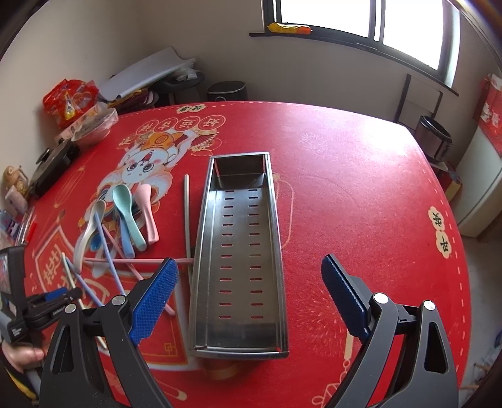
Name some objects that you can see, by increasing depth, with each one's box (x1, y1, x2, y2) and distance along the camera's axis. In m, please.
- metal slotted tray: [189, 153, 289, 359], 0.203 m
- blue spoon: [120, 215, 135, 259], 0.243 m
- green spoon: [112, 184, 147, 251], 0.302 m
- pink spoon: [134, 184, 159, 244], 0.303 m
- clear plastic container: [72, 108, 119, 149], 0.436 m
- black trash can: [207, 81, 248, 102], 0.955 m

